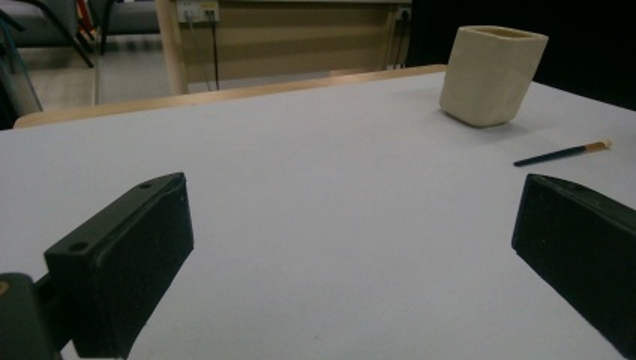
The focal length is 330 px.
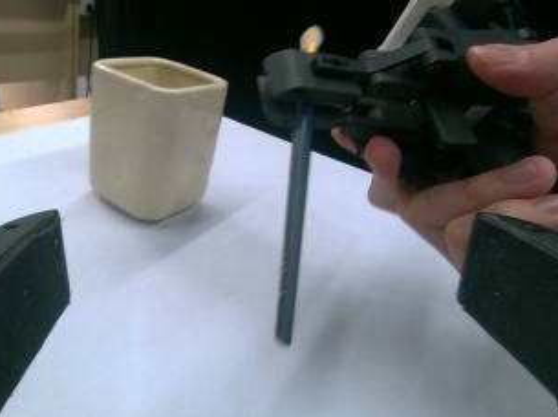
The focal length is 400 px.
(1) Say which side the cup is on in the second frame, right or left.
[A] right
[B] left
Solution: B
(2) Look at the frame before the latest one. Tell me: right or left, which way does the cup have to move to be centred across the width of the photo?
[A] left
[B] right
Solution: A
